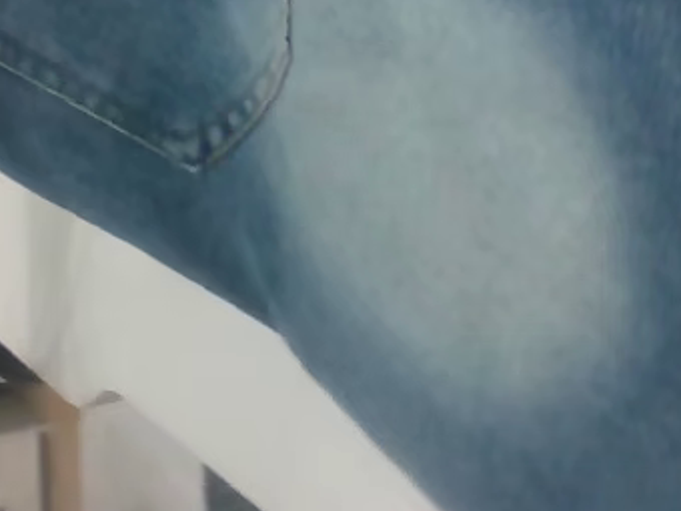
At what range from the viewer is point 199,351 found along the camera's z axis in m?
0.444

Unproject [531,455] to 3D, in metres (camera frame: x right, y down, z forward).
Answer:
(0.042, 0.044, 0.272)

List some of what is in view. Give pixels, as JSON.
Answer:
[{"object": "denim", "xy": [495, 177]}]

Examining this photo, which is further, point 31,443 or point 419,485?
point 31,443

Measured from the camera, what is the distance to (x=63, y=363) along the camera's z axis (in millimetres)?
576

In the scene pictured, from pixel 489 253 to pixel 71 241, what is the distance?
32.0 cm

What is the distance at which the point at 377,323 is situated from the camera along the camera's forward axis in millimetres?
310

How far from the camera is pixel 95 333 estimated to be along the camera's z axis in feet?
1.757

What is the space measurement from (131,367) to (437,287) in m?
0.241

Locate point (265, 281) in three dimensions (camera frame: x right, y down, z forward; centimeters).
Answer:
(-2.2, 0.8, 35.2)

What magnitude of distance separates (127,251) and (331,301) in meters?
0.194

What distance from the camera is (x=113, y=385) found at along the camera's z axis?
1.717 ft

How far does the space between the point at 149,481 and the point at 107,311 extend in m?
1.066

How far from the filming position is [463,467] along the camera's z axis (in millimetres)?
290

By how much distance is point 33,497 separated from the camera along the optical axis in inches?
174.58

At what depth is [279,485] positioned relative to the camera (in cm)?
39.8
